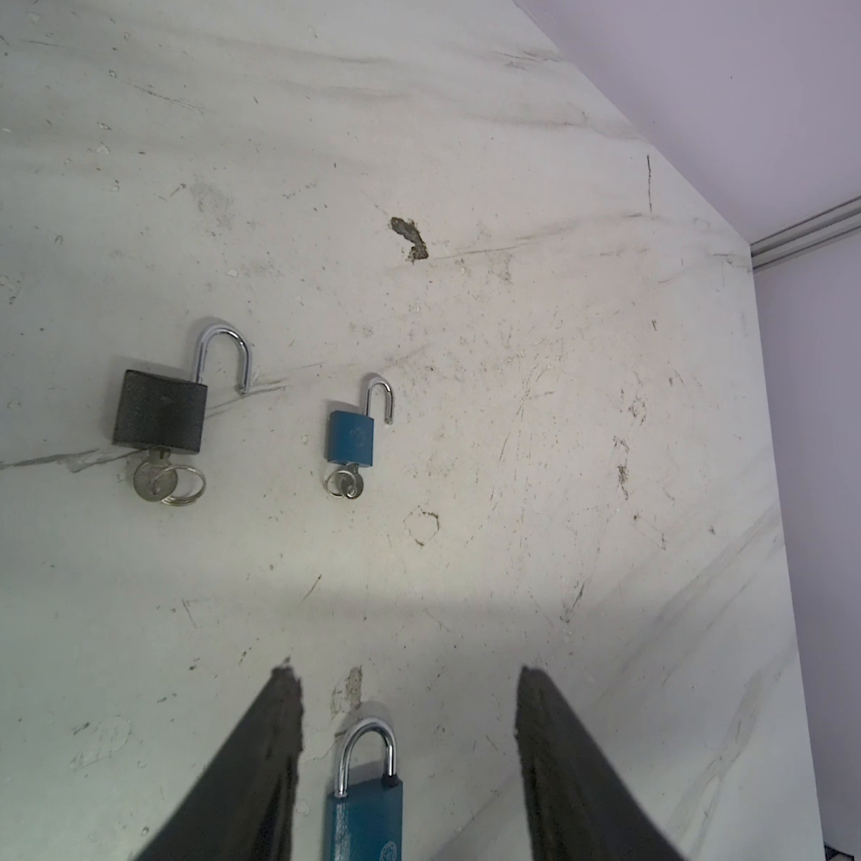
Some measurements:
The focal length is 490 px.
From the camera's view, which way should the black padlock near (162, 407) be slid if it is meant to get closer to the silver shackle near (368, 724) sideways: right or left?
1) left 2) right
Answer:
2)
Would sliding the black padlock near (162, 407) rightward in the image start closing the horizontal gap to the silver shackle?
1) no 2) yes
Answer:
2)
